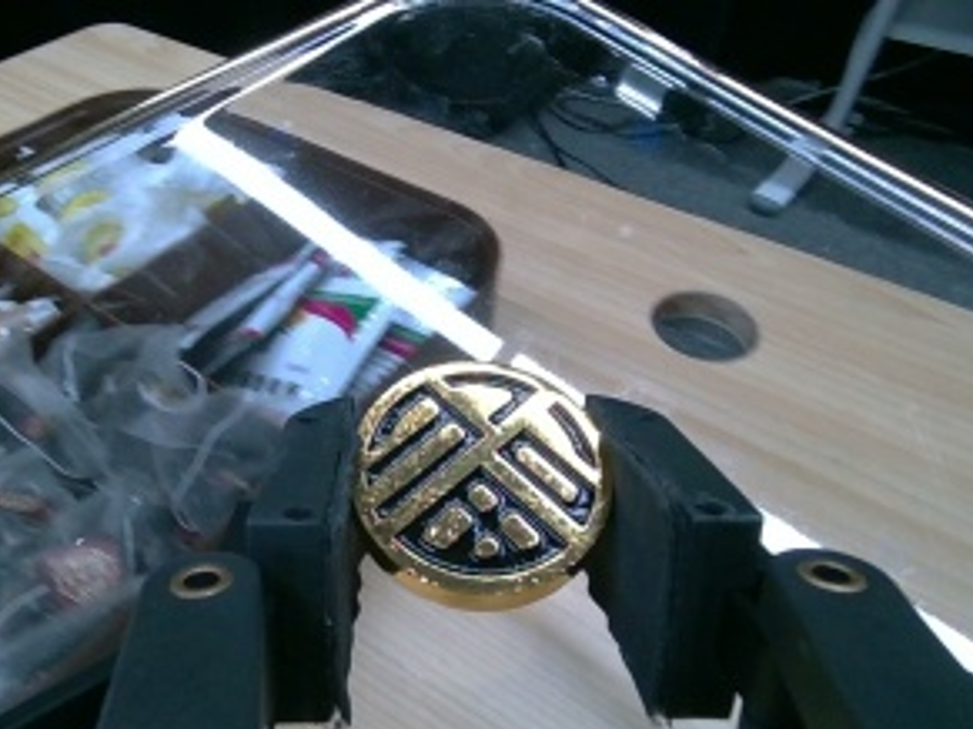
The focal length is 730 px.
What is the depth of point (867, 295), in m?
0.358
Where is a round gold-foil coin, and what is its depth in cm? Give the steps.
Location: (479, 486)
Endpoints: (483, 366), (483, 606)
Apparent size = 606 - 366 = 240 px
Real size ≈ 3.1 cm
Depth = focal length · real size / apparent size = 730 · 3.1 / 240 = 9.4 cm
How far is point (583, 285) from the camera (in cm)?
36.7
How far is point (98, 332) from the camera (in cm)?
26.3
